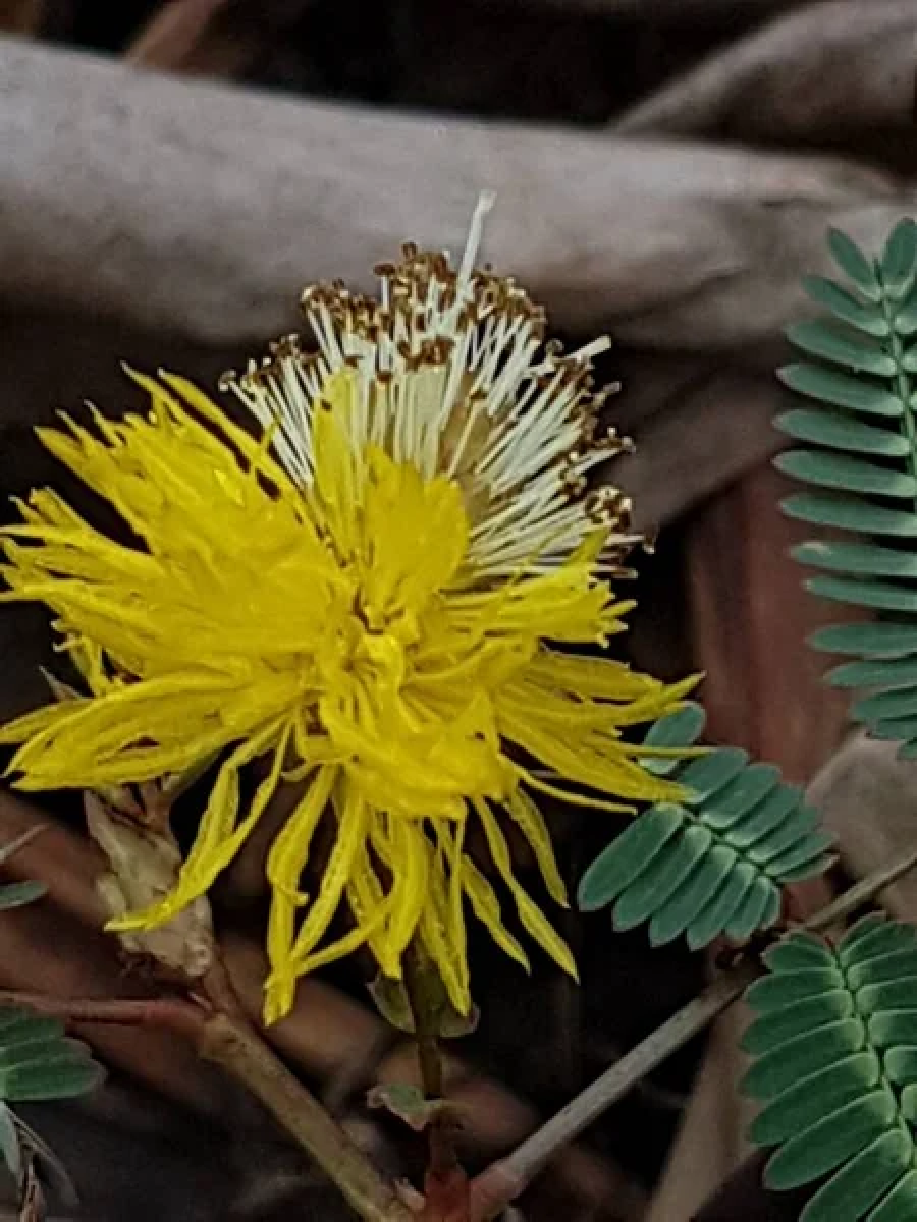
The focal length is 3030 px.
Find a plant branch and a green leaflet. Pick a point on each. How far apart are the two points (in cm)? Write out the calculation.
Plant branch: pixel (430, 1078), depth ≈ 17.1 cm
Green leaflet: pixel (708, 848), depth ≈ 18.1 cm
Difference across the image ≈ 2.0 cm
Depth difference = 18.1 - 17.1 = 1.0 cm
Distance = √(difference across the image² + depth difference²) = √(2.0² + 1.0²) = 2.2 cm
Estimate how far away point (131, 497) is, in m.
0.16
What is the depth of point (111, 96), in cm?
23.3
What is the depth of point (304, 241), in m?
0.23
